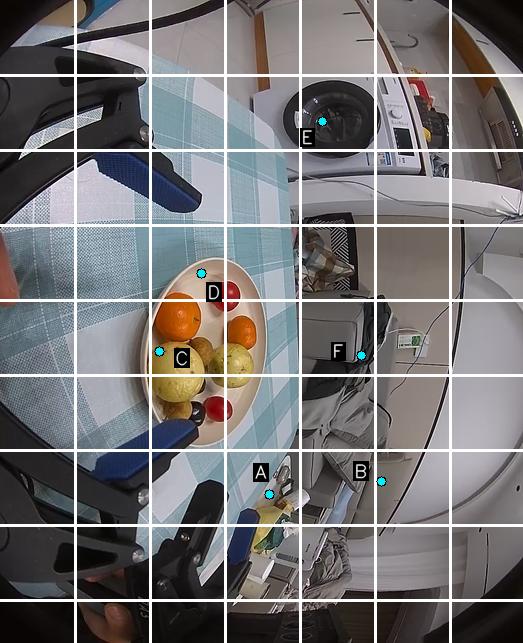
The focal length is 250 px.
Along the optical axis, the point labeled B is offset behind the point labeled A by 110.5 cm.
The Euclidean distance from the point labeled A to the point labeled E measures 177.8 cm.
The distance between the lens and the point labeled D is 24.0 cm.
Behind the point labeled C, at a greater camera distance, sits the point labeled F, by 84.3 cm.
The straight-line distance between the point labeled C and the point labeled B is 249.4 cm.
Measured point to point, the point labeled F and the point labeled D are 92.9 cm apart.
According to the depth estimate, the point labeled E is 107.0 cm from the camera.
